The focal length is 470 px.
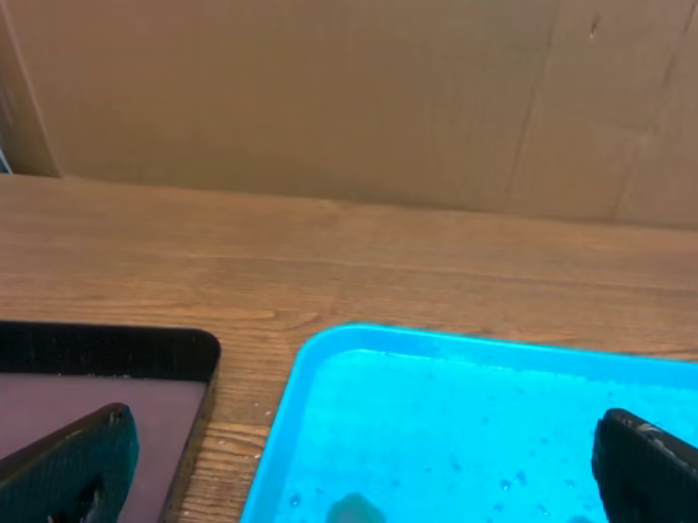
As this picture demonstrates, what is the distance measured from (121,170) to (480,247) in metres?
0.481

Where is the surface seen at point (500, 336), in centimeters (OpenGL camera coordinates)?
(12.8, -6.3, -39.2)

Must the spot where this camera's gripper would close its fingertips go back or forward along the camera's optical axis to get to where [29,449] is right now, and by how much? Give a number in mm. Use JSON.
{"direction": "back", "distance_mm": 22}

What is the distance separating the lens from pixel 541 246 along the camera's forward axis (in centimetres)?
53.5

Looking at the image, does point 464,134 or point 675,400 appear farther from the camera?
point 464,134

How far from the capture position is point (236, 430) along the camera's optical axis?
11.77 inches

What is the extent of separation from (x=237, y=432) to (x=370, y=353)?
4.44 inches

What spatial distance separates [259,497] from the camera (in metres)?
0.246

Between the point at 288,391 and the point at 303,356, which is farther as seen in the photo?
the point at 303,356

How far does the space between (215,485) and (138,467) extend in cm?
4.5

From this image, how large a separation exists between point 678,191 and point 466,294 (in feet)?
1.152

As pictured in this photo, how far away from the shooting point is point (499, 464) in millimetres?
279

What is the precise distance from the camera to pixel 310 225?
1.808ft

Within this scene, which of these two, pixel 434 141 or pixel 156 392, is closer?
pixel 156 392

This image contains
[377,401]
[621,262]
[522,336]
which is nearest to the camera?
[377,401]

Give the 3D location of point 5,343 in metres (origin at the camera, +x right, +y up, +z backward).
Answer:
(-0.227, -0.054, -0.318)

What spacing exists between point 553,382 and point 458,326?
0.089 metres

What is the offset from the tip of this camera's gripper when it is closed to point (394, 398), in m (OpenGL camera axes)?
(0.029, -0.060, -0.228)

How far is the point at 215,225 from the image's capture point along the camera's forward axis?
1.780ft

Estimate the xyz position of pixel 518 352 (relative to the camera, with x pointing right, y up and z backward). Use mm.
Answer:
(130, -70, -356)

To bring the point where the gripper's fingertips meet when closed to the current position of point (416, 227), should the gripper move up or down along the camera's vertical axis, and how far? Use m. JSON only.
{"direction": "up", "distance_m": 0.075}

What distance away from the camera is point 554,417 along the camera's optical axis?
0.312m

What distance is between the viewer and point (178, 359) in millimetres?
320

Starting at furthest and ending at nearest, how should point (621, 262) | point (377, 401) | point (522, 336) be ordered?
point (621, 262) → point (522, 336) → point (377, 401)

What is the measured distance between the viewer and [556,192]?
0.590 m

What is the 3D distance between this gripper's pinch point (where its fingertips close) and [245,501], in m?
0.199

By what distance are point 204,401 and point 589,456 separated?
238 mm
